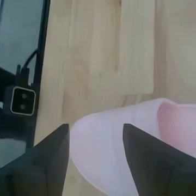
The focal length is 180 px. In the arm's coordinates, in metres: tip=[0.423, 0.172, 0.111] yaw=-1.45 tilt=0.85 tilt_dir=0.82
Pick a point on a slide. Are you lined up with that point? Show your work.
Slide: pixel (99, 142)
Where the gripper would land if lowered straight down: (151, 136)
Gap right in the image ≈ -0.045 m
Gap up in the image ≈ -0.007 m
Image right, in the arm's axes = (cos(yaw), sin(yaw)) = (cos(-1.45), sin(-1.45)) = (0.121, -0.993)
Image up, in the arm's axes = (-sin(yaw), cos(yaw)) = (0.993, 0.121)
Move = gap right · image right + gap up · image up = -0.045 · (0.121, -0.993) + (-0.007) · (0.993, 0.121) = (-0.012, 0.044) m
Target = tip + move = (0.423, 0.172) + (-0.012, 0.044) = (0.411, 0.216) m
Distance to move = √((-0.012)² + 0.044²) = 0.046 m
Lined up (within 0.02 m)? 0.046 ≥ 0.02, so no
